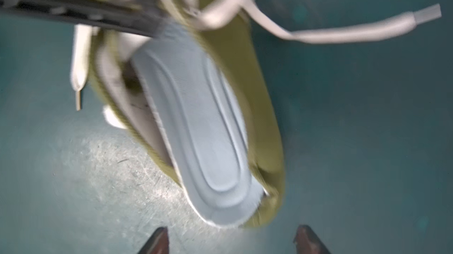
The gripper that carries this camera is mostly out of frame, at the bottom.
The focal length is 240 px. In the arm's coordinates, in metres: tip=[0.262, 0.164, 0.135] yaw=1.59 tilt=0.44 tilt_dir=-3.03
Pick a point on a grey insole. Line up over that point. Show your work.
Grey insole: at (201, 128)
Spot straight below the gripper: (235, 184)
Error right in the picture ≈ -0.024 m
Error up in the picture ≈ 0.036 m
Picture right, in the arm's axes = (cos(yaw), sin(yaw)) = (cos(1.59), sin(1.59)) = (-0.019, 1.000)
Picture up, in the arm's axes = (-sin(yaw), cos(yaw)) = (-1.000, -0.019)
Move = error right * picture right + error up * picture up = -0.024 * (-0.019, 1.000) + 0.036 * (-1.000, -0.019) = (-0.036, -0.025) m
Target = tip + move = (0.262, 0.164) + (-0.036, -0.025) = (0.226, 0.139) m
Distance to move = sqrt((-0.036)^2 + (-0.025)^2) = 0.044 m
Lined up before the move (within 0.02 m)? 0.044 >= 0.02, so no
